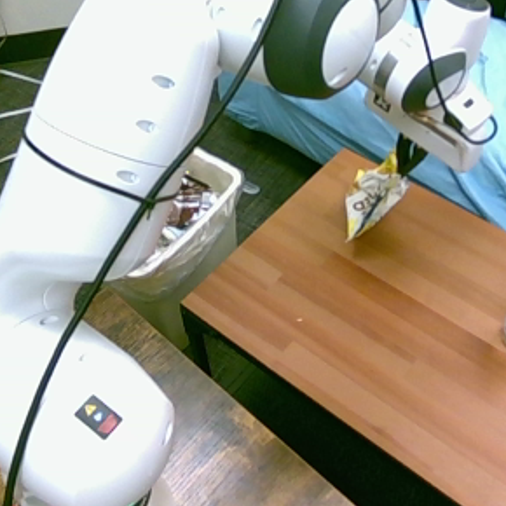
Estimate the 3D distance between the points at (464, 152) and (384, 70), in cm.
20.6
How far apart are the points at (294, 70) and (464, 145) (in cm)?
55.1
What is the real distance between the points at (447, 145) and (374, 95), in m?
0.142
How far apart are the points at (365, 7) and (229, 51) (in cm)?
10.1
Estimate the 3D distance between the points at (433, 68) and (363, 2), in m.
0.383
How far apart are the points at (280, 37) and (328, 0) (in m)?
0.040
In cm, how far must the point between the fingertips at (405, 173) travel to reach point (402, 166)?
2.5
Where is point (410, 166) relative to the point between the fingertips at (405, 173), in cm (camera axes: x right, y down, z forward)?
0.2, -1.0, -3.7
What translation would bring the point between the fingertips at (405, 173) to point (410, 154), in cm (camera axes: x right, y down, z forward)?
-0.1, -2.9, -5.2
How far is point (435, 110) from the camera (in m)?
0.947
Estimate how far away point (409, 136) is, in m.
1.053
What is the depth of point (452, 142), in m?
0.983
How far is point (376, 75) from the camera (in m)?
0.852
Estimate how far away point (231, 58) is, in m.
0.496
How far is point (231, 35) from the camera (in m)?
0.479
